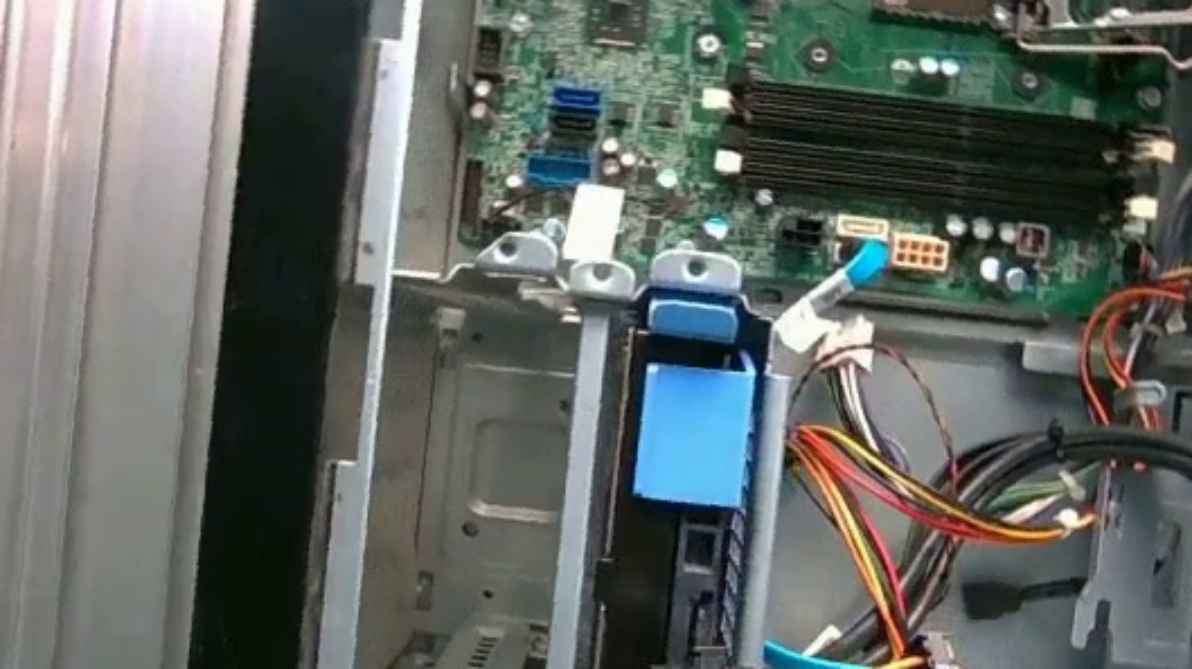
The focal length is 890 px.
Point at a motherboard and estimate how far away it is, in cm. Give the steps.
Position in the image: (798, 28)
Endpoints: (478, 5), (1171, 68)
Span in pixels = √((1171 - 478)² + (68 - 5)²) = 696 px
Actual span ≈ 24.4 cm
Distance = focal length × actual span / span in pixels = 890 × 24.4 / 696 = 31.2 cm
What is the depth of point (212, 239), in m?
0.327
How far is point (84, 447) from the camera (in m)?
0.326
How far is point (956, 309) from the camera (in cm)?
32.0
